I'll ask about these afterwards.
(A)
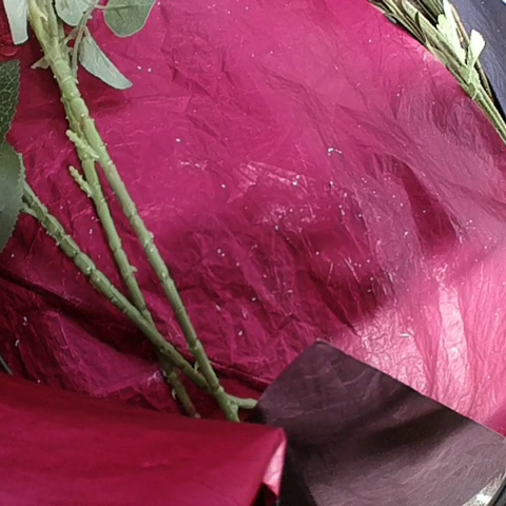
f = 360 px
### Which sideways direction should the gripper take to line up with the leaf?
left

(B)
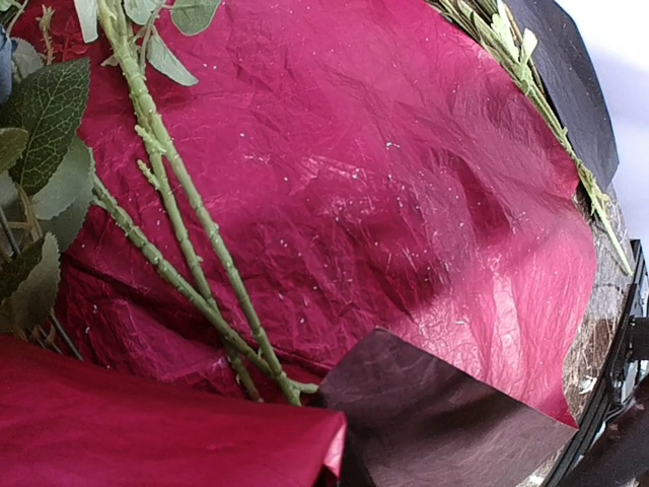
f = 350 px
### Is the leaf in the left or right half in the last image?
left

